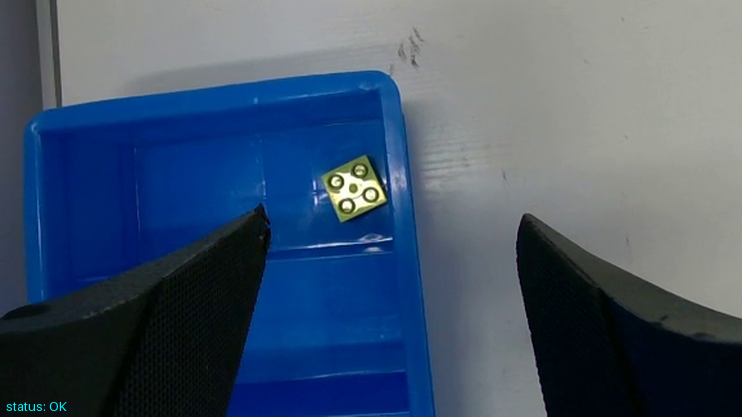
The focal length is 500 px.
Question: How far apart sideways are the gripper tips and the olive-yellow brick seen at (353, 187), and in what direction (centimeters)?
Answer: left 2.9 centimetres

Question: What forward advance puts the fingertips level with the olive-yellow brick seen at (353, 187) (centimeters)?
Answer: 10.0 centimetres

